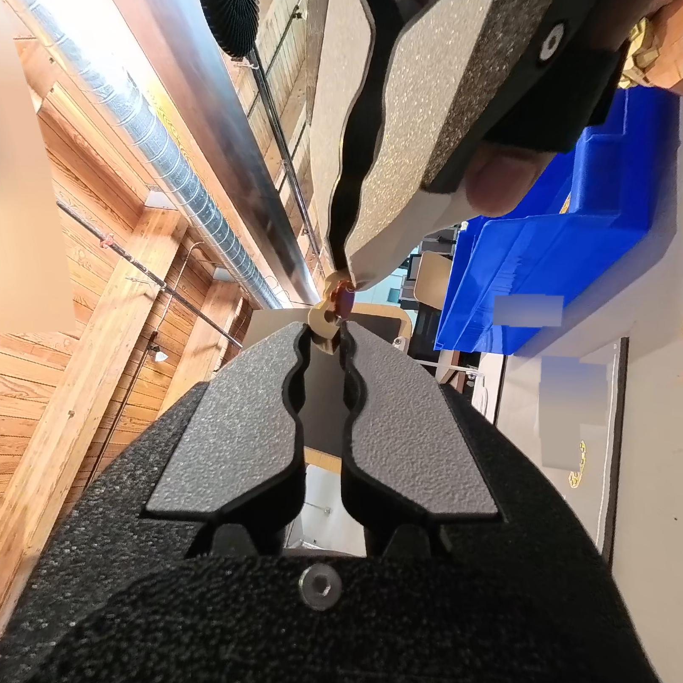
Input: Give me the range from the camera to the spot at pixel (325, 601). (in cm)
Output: The camera is 4.7 centimeters from the spot at pixel (325, 601).
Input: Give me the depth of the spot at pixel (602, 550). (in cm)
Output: I'd say 19.8 centimeters.
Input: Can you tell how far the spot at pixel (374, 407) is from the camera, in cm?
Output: Maybe 8.6 centimeters.
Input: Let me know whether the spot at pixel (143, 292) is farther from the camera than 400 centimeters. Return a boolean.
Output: false
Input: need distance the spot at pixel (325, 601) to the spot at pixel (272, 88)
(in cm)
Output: 553.7 centimeters
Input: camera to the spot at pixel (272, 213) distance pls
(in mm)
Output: The spot at pixel (272, 213) sits about 3290 millimeters away.
